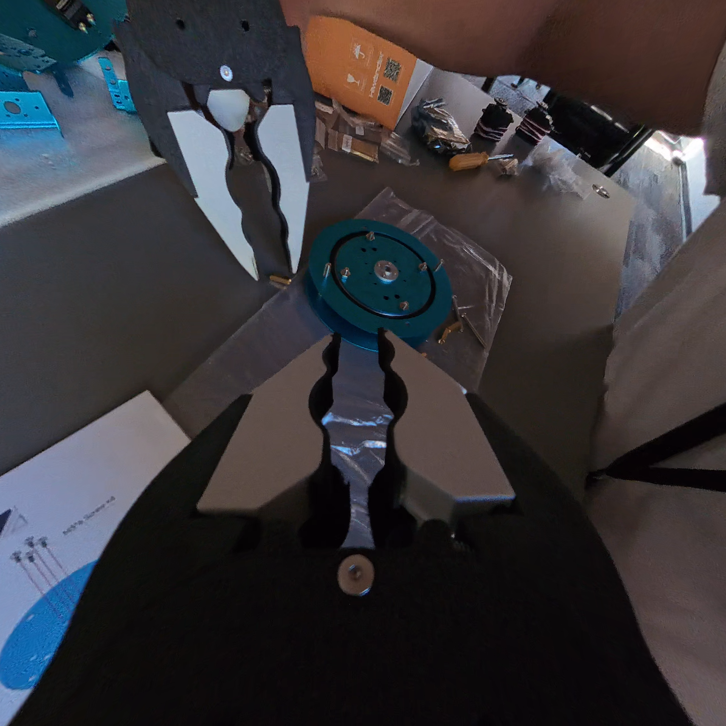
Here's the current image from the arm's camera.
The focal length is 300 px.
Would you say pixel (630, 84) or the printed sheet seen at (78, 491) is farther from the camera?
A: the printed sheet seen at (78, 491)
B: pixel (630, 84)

B

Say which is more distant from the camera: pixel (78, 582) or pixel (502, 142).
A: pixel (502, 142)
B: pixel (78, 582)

A

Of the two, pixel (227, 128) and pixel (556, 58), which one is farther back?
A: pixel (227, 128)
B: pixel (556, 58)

B

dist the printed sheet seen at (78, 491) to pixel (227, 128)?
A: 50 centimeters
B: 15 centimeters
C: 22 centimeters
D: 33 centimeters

C

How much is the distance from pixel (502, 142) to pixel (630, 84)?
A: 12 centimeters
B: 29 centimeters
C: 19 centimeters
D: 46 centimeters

B

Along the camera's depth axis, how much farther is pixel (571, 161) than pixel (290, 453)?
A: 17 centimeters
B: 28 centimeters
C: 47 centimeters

C

